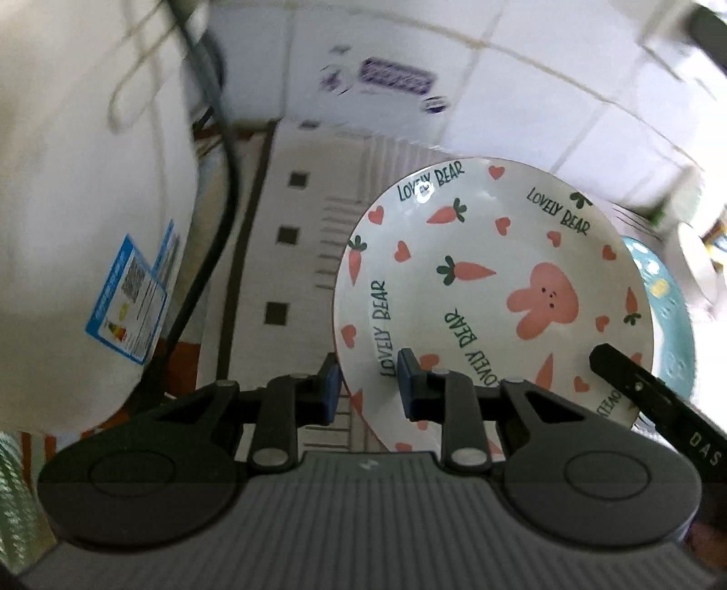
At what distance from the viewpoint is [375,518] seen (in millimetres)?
46

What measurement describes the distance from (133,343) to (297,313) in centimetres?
10.6

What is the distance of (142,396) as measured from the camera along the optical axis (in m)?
0.161

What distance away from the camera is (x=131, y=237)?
0.364ft

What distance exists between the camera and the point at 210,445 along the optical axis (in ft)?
0.201

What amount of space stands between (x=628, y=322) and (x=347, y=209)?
0.714 feet

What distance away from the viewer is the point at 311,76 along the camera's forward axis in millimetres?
236

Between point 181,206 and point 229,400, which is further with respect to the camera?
point 181,206

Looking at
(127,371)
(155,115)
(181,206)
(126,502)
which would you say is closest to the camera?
(126,502)

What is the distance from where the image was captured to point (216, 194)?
0.233 metres

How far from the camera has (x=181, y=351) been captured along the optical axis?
18.6 cm

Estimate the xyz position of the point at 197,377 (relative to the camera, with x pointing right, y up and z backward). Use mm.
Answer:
(-102, -55, -181)

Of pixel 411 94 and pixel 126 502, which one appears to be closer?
pixel 126 502

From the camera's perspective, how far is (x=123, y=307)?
0.115m

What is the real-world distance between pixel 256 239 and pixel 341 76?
14.8 centimetres

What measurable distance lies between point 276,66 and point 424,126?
143mm

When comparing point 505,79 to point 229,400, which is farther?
point 505,79

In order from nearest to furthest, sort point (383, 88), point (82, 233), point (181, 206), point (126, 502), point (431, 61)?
point (126, 502)
point (82, 233)
point (181, 206)
point (431, 61)
point (383, 88)

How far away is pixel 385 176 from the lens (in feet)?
0.894

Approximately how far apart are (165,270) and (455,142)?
0.275m

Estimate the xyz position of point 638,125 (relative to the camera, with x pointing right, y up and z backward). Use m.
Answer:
(0.286, 0.170, -0.245)

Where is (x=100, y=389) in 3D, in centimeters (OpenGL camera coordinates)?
(-11.6, -4.5, -10.9)

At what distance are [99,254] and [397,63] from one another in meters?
0.242
